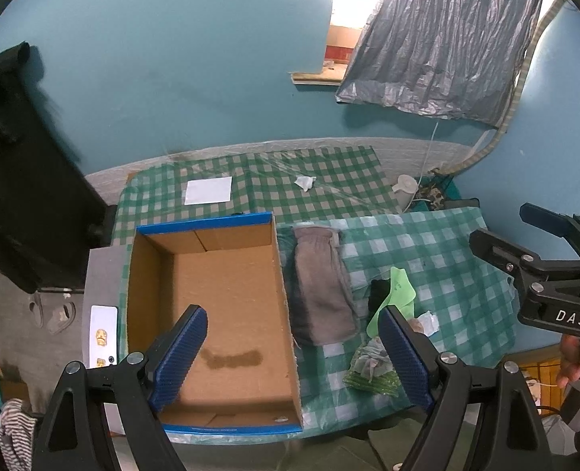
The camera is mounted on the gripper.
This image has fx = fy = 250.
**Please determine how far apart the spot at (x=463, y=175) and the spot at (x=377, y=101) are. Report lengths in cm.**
92.0 centimeters

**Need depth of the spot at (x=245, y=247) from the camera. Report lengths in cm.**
45.4 centimeters

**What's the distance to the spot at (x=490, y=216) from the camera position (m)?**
1.076 meters

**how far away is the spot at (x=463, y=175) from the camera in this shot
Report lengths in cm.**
123.8 centimeters

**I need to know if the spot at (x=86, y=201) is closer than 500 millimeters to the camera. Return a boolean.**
false

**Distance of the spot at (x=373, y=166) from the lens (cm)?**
101.3 centimeters

